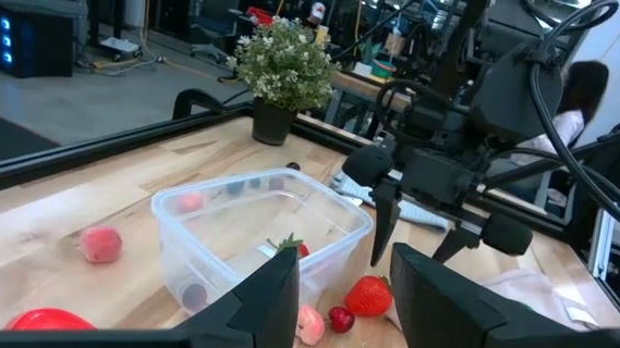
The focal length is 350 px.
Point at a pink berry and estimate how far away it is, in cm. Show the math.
Position in the image: (100, 238)
Endpoints: (101, 226), (101, 262)
Size in the image = 262 - 226 = 36 px
Actual size: about 3.0 cm
Depth = focal length * actual size / size in the image = 350 * 3.0 / 36 = 29.2 cm
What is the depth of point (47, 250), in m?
0.291
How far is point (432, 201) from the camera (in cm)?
34.6
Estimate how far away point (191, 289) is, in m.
0.264
